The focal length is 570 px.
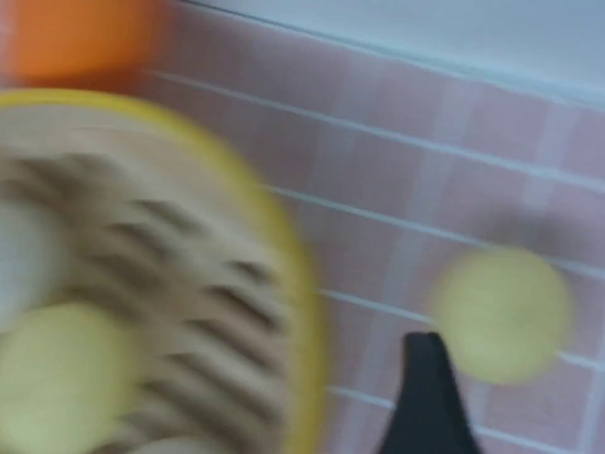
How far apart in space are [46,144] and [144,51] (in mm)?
55

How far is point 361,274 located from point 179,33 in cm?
15.7

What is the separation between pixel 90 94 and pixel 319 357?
0.430 ft

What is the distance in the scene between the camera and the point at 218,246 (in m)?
0.225

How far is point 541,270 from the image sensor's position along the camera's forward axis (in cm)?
23.6

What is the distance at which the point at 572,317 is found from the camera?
0.258 metres

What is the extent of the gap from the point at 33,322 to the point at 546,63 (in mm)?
251

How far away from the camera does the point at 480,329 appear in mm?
236

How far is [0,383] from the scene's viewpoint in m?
0.218

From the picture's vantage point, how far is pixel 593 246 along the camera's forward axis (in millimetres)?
262

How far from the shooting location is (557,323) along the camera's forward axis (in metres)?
0.236

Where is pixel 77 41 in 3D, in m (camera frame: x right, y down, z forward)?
(-0.086, -0.071, 0.224)

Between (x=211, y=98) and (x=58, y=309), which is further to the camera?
(x=211, y=98)

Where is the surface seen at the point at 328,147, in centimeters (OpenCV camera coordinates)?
(1.3, -3.9, 28.4)

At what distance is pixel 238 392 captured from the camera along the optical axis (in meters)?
0.220

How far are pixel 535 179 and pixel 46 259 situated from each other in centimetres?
21.7

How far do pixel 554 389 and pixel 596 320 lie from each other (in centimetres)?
3.7

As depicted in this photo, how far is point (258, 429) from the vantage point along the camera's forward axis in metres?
0.217

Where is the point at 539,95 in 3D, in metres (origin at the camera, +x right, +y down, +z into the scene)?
(0.116, -0.064, 0.277)

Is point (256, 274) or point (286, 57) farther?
point (286, 57)
